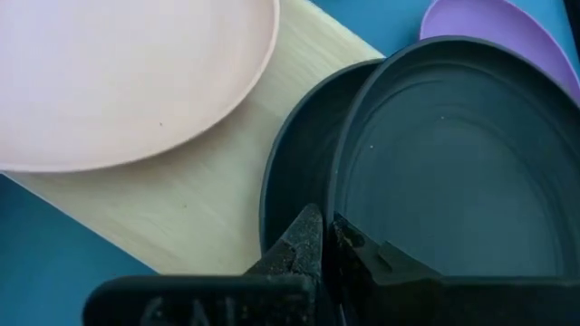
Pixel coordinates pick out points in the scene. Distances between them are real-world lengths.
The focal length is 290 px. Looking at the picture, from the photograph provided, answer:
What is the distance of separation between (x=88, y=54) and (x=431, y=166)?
0.189 m

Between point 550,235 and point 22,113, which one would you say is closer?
point 22,113

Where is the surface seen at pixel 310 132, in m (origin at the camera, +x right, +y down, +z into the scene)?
(0.009, -0.017, 0.156)

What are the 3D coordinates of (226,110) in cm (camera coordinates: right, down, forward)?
(-3.2, -2.6, 14.2)

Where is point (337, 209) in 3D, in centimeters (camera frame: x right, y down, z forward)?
(1.9, 1.9, 12.2)

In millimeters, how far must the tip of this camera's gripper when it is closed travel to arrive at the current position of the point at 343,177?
24

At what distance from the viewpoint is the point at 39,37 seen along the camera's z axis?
0.149m

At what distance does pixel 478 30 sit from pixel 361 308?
352mm

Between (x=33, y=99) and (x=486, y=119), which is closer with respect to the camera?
(x=33, y=99)

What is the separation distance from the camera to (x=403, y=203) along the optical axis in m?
0.143

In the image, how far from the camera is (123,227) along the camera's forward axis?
0.447ft

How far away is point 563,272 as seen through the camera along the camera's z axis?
0.165 meters

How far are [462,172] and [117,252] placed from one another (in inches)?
7.81

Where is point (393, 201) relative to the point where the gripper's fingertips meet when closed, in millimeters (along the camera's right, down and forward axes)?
(38, -1, 31)

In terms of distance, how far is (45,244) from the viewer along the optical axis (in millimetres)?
159

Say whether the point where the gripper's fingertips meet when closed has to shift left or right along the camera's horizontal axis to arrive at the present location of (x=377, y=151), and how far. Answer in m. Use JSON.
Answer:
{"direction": "right", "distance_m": 0.030}

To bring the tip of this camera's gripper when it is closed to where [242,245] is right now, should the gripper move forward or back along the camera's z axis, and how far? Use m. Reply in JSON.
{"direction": "forward", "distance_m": 0.040}

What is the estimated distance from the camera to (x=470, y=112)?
0.537 ft

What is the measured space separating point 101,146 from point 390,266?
0.468 ft

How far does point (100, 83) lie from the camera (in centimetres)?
15.1

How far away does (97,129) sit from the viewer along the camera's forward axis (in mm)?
145

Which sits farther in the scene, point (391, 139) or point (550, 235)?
point (550, 235)

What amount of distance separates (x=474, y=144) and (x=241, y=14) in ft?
0.520

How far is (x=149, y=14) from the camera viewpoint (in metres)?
0.170
